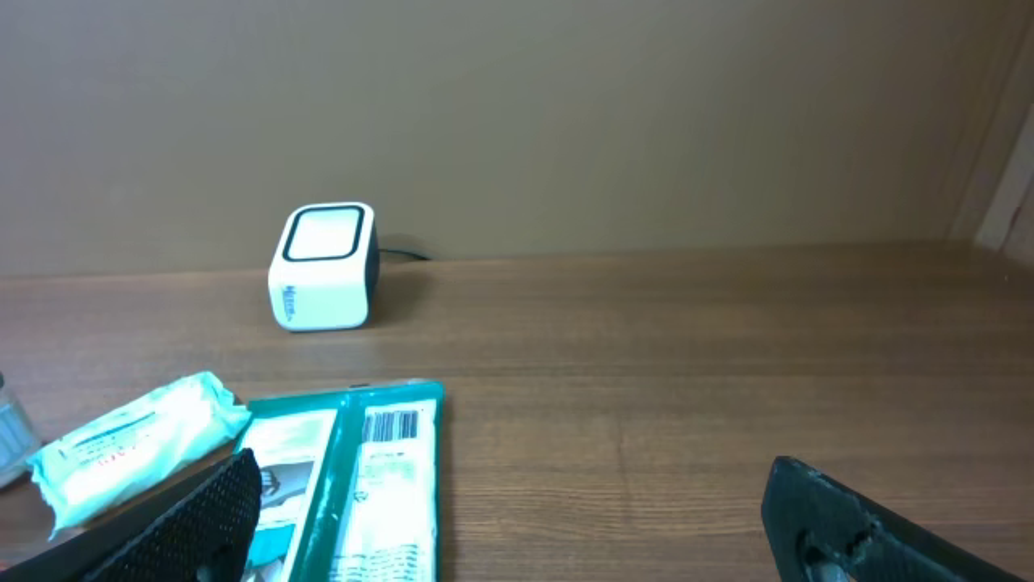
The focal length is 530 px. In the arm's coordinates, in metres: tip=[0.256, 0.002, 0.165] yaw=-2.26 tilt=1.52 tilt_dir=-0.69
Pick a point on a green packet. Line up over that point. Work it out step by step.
Green packet: at (343, 443)
Going straight down, the gripper lands: below the picture
Offset right in the picture ≈ -0.115 m
Offset up in the picture ≈ 0.182 m
Picture right, in the arm's axes = (cos(yaw), sin(yaw)) = (cos(-2.26), sin(-2.26)) = (-0.636, -0.772)
Picture up, in the arm's axes = (-sin(yaw), cos(yaw)) = (0.772, -0.636)
Move = offset right * picture right + offset up * picture up = -0.115 * (-0.636, -0.772) + 0.182 * (0.772, -0.636) = (0.214, -0.027) m
Goal = tip + move = (0.256, 0.002) + (0.214, -0.027) = (0.470, -0.025) m
Length of the move = sqrt(0.214^2 + (-0.027)^2) = 0.216 m
Already lined up (within 0.02 m)? 0.216 >= 0.02, so no
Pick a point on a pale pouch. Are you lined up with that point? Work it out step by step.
Pale pouch: at (117, 455)
Going straight down, the gripper lands: below the picture
Offset right in the picture ≈ -0.250 m
Offset up in the picture ≈ 0.167 m
Picture right, in the arm's axes = (cos(yaw), sin(yaw)) = (cos(-2.26), sin(-2.26)) = (-0.636, -0.772)
Picture up, in the arm's axes = (-sin(yaw), cos(yaw)) = (0.772, -0.636)
Move = offset right * picture right + offset up * picture up = -0.250 * (-0.636, -0.772) + 0.167 * (0.772, -0.636) = (0.288, 0.087) m
Goal = tip + move = (0.256, 0.002) + (0.288, 0.087) = (0.544, 0.089) m
Length of the move = sqrt(0.288^2 + 0.087^2) = 0.301 m
Lined up (within 0.02 m)? 0.301 >= 0.02, so no
